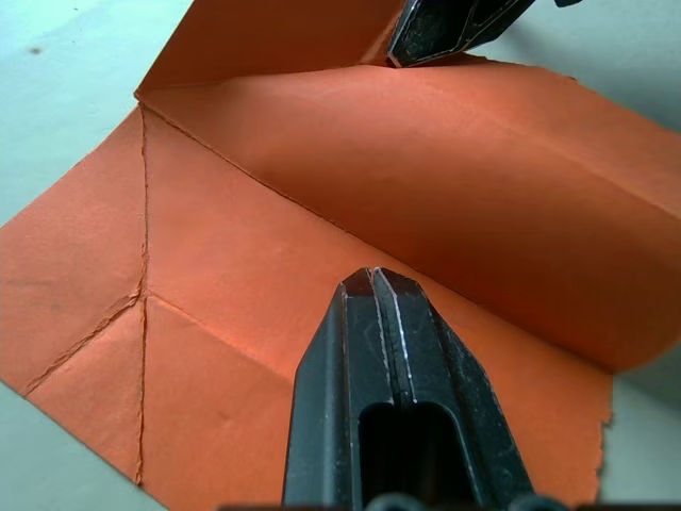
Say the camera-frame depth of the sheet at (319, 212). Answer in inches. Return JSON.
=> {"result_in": 4.5}
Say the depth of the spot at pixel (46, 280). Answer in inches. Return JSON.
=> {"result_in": 3.9}
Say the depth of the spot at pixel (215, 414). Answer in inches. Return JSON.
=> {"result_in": 3.3}
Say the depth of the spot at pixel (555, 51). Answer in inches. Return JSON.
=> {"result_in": 6.7}
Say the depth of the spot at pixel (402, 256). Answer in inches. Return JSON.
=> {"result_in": 4.3}
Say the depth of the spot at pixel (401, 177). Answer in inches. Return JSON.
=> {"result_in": 4.0}
